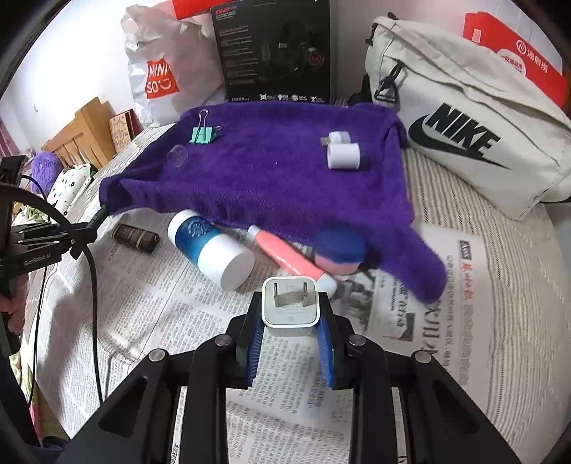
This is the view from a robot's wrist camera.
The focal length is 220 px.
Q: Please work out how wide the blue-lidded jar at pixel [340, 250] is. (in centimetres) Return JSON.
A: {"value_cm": 3.8}
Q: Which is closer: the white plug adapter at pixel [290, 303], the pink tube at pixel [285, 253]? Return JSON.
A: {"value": "white plug adapter"}
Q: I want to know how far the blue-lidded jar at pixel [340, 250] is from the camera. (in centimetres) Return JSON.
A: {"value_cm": 14.1}
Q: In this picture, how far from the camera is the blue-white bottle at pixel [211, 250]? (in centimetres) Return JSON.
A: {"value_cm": 14.6}
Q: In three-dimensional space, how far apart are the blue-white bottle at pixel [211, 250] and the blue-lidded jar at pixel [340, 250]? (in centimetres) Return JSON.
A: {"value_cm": 8.9}
